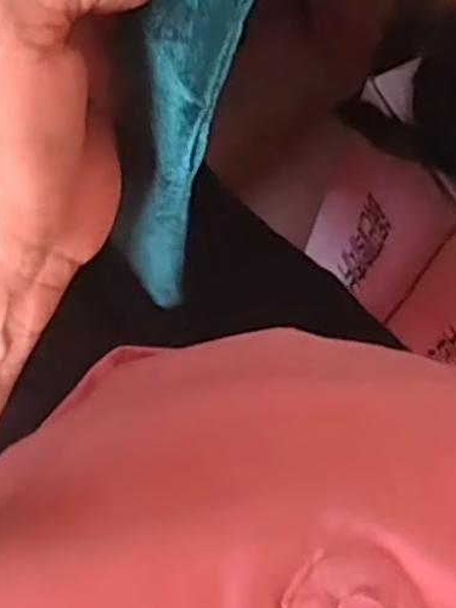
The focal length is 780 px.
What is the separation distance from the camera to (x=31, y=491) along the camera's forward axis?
292 millimetres

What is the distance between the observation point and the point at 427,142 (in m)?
0.671

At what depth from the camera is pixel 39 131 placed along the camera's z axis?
202 millimetres

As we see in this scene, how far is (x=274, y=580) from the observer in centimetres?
19.7

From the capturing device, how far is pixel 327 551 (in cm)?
20.2

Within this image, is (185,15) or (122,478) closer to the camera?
(185,15)

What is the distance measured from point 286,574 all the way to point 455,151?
52.9 centimetres

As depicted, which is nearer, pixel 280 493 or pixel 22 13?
pixel 22 13

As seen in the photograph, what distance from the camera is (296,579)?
197 millimetres

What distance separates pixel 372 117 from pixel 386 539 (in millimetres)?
551

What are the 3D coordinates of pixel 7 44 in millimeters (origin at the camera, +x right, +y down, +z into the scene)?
(-57, -67, 194)

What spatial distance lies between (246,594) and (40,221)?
0.361 feet

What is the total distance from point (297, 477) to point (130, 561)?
53mm

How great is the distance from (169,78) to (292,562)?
0.465 ft

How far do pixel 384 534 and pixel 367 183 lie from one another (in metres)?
0.653

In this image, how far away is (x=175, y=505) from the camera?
0.759 feet

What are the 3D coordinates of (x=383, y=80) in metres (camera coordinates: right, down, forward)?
(0.145, -0.209, 0.724)

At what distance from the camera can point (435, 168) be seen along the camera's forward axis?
67.9 centimetres

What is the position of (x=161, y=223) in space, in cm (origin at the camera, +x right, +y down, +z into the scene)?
(-2.4, -2.9, 27.7)

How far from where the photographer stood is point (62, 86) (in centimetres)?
20.6

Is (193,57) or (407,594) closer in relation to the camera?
(407,594)

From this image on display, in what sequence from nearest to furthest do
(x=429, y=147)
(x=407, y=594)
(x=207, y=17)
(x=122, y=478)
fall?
(x=407, y=594) < (x=207, y=17) < (x=122, y=478) < (x=429, y=147)

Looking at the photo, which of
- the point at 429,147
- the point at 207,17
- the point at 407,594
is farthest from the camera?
the point at 429,147
